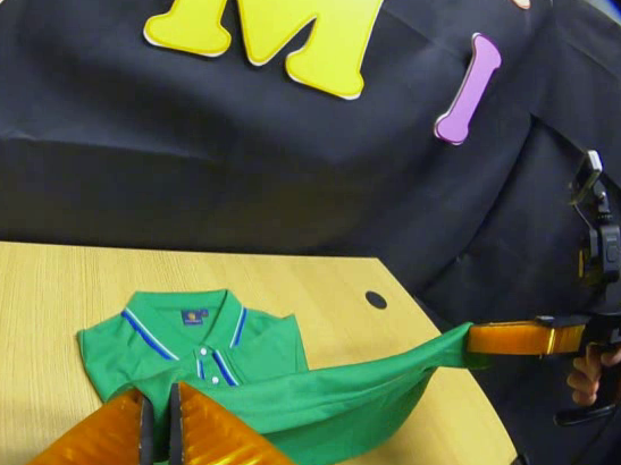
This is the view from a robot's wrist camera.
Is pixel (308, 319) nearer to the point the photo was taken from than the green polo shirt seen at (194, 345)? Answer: No.
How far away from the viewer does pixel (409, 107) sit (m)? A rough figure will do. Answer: 0.59 m.
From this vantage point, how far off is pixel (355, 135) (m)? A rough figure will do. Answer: 0.59 m.
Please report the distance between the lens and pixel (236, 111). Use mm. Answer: 462 mm.
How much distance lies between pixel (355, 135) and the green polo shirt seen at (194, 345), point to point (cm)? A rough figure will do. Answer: 44 cm.
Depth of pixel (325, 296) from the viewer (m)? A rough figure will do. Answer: 0.63 m.
